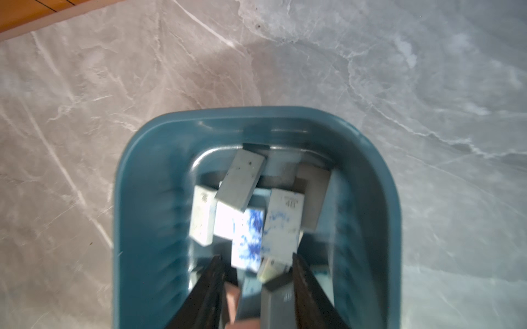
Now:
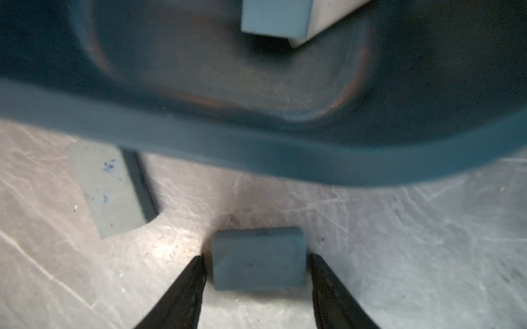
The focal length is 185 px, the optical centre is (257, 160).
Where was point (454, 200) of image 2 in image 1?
out of view
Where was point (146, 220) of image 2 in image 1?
out of view
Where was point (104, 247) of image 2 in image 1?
out of view
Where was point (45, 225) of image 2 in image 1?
out of view
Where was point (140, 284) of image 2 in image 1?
out of view
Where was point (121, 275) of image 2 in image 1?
out of view
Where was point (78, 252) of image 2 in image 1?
out of view
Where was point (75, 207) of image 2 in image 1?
out of view
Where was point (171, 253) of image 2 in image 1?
out of view
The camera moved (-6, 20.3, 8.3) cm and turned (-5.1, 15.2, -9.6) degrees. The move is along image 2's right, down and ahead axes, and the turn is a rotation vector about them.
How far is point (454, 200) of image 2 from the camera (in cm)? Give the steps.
Same point in image 1: out of view, so can't triangulate
Estimated depth ≈ 9.4 cm
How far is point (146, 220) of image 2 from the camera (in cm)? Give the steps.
Same point in image 1: out of view, so can't triangulate
Estimated depth ≈ 8.8 cm
